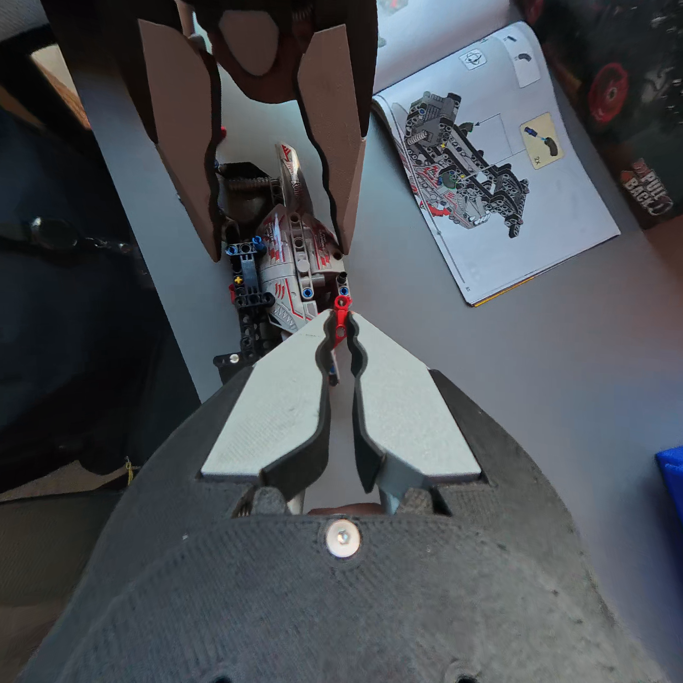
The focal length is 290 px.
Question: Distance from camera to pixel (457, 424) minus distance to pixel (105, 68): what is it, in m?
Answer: Approx. -0.173 m

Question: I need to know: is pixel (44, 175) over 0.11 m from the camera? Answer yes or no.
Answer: Yes

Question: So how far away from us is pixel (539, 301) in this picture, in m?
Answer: Approx. 0.226 m

